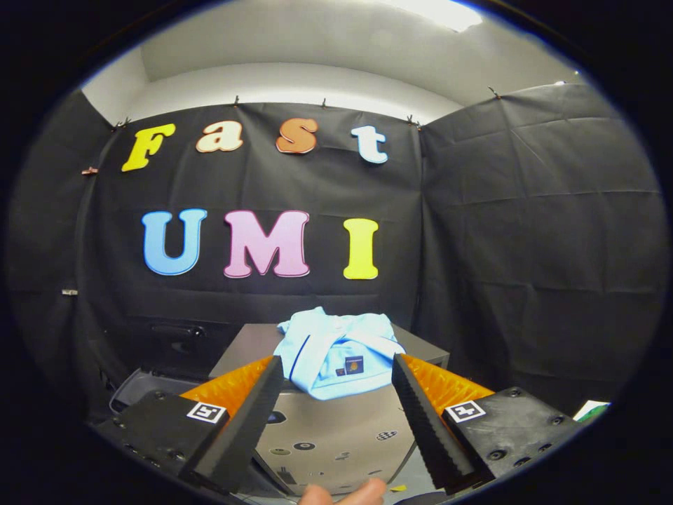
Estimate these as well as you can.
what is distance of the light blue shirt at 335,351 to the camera 29.1 cm
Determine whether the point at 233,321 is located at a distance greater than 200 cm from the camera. nope
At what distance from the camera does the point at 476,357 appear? 67.5 cm
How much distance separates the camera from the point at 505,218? 65.8 cm
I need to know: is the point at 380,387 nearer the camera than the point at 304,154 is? yep
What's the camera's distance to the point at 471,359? 69.3 cm
